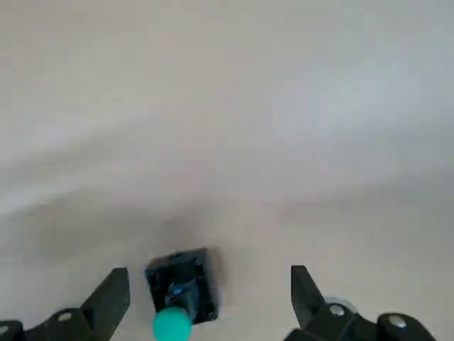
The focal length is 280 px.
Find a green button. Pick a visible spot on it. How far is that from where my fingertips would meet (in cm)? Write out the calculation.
Where the fingertips would meet: at (212, 268), depth: about 15.6 cm
Green button: at (172, 325), depth: about 27.5 cm
Ahead = object depth - fingertip depth = 27.5 - 15.6 = 11.9 cm
Right of the fingertips: about -4.8 cm
Down from the fingertips: about 10.0 cm
Total distance = sqrt(ahead^2 + right^2 + down^2) = sqrt(11.9^2 + (-4.8)^2 + 10.0^2) = 16.3 cm
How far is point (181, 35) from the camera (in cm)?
33.8
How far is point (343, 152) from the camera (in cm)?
33.0
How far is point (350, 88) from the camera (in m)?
0.327
